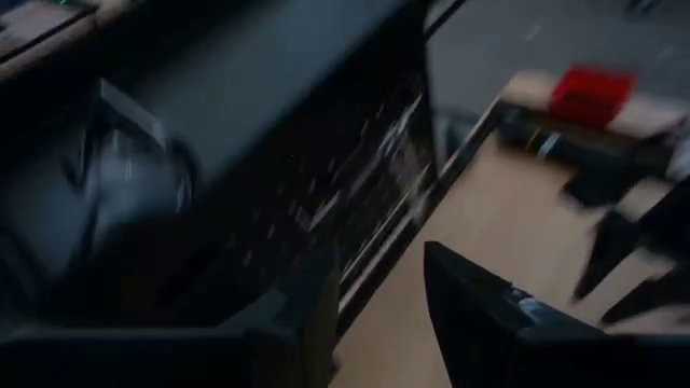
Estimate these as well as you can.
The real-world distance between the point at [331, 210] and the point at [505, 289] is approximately 32.8 cm.
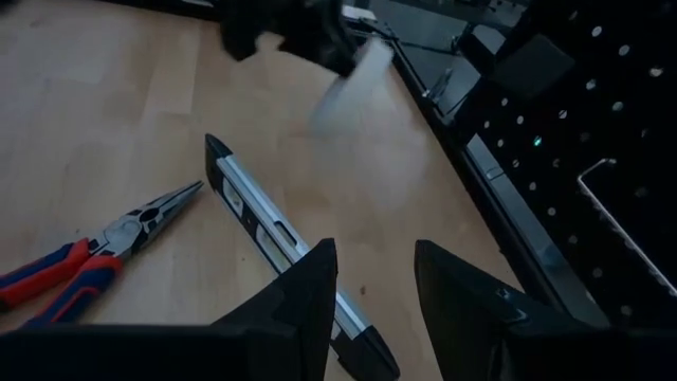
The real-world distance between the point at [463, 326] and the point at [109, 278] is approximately 22.3 cm.
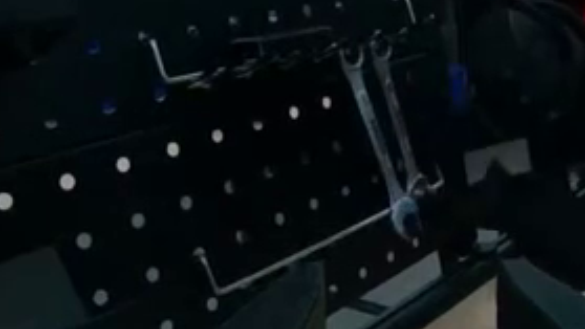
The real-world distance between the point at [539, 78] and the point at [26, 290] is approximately 27.2 cm.
